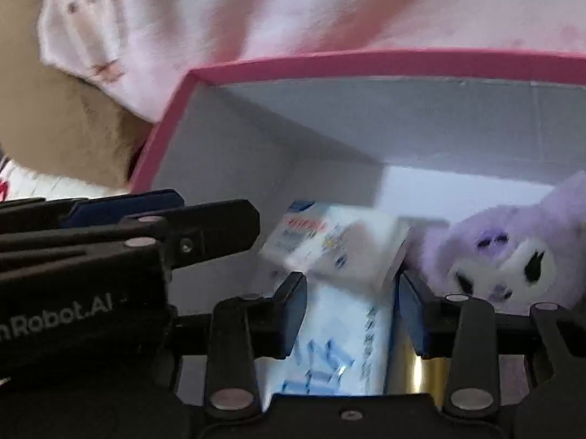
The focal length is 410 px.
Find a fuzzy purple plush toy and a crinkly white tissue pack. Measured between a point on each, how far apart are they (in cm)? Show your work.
Fuzzy purple plush toy: at (509, 254), depth ≈ 15.7 cm
Crinkly white tissue pack: at (339, 243), depth ≈ 21.0 cm
Gap across the image ≈ 7.1 cm
Depth gap = 21.0 − 15.7 = 5.3 cm
Total distance = √(gap across the image² + depth gap²) = √(7.1² + 5.3²) = 8.9 cm
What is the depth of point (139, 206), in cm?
14.2
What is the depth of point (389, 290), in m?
0.20
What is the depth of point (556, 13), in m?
0.13
